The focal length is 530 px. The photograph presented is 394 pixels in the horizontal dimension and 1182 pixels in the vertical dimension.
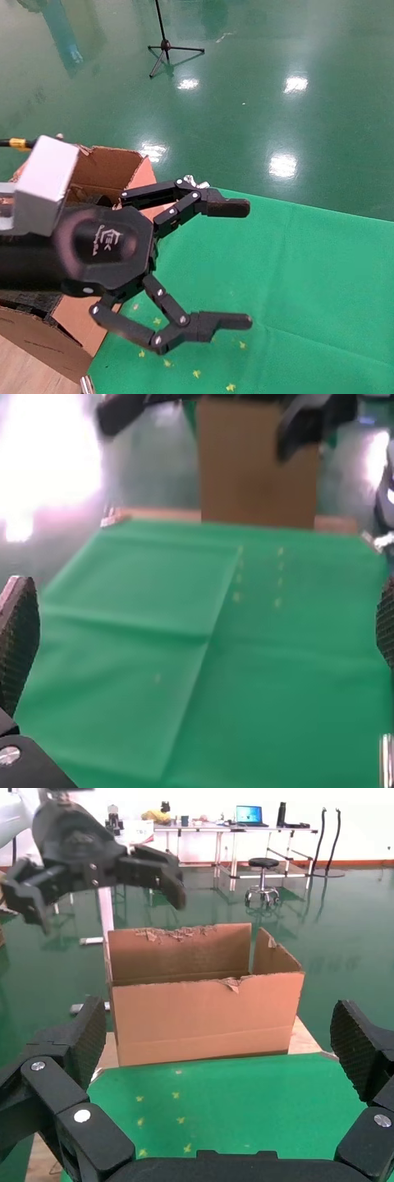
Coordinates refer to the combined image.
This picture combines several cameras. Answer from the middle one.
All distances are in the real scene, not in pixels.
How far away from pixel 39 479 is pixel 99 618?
2226mm

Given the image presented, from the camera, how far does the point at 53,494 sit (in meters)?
2.76

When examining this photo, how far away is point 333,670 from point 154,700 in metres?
0.27

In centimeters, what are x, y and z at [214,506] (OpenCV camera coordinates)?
(5.7, -29.3, 183.6)

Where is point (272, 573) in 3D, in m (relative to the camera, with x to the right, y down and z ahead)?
(0.140, -0.035, 1.005)

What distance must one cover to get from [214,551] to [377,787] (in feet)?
1.77

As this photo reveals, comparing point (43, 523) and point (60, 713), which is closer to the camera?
point (60, 713)

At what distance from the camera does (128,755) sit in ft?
2.22

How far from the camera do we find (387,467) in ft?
7.77

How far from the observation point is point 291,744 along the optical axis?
0.70 metres

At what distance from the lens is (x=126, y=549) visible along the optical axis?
1051 millimetres

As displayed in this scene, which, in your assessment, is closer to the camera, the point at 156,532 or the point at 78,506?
the point at 156,532

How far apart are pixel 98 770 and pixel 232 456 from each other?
1264 millimetres

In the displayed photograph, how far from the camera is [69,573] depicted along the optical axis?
3.232ft

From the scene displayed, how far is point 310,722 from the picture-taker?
728mm

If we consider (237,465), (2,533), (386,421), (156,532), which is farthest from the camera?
(386,421)

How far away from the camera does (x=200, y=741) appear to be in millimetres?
697

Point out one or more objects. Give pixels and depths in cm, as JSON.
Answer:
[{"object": "carton", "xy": [252, 461], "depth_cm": 172.1}]
